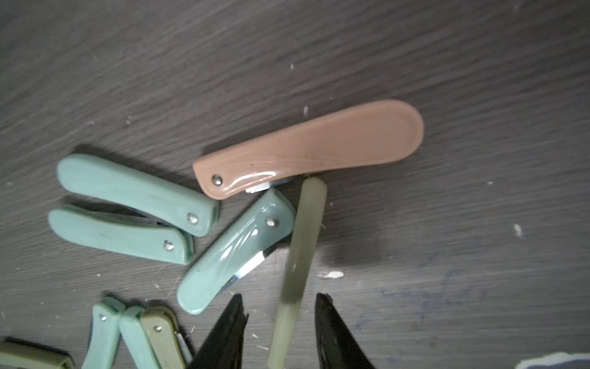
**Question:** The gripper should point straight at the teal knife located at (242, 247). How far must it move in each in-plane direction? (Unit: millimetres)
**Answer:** 24 millimeters to the left and 10 millimeters up.

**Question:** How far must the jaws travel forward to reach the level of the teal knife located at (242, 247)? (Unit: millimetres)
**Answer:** 23 millimeters.

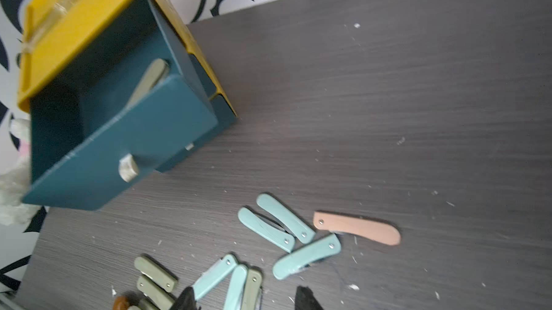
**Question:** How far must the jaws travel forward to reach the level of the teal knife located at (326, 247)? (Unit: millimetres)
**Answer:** 144 millimeters.

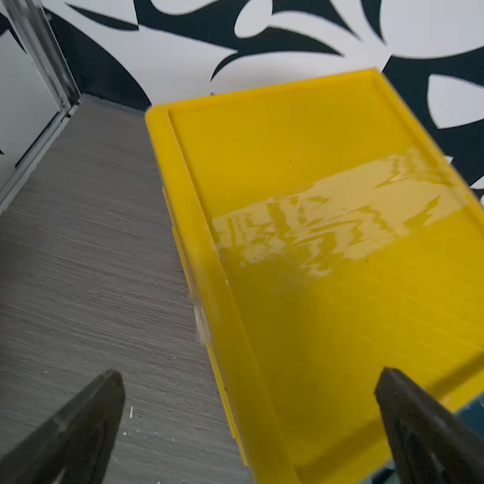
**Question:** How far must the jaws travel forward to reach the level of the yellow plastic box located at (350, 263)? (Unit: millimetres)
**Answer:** 59 millimeters.

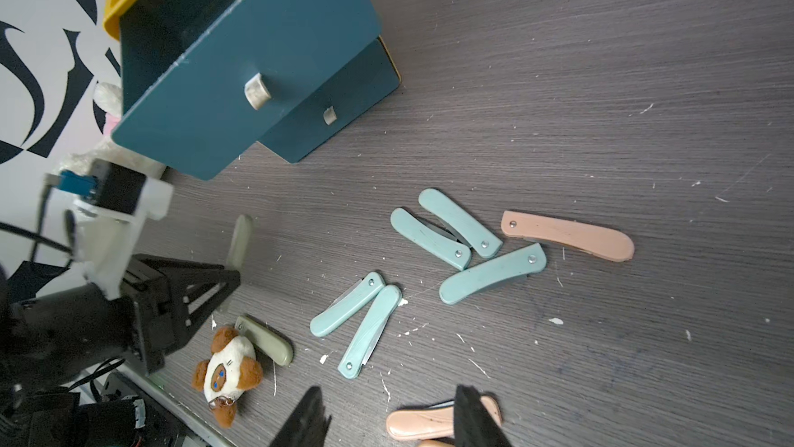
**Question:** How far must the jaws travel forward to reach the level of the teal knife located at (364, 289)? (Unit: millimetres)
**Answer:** 198 millimeters.

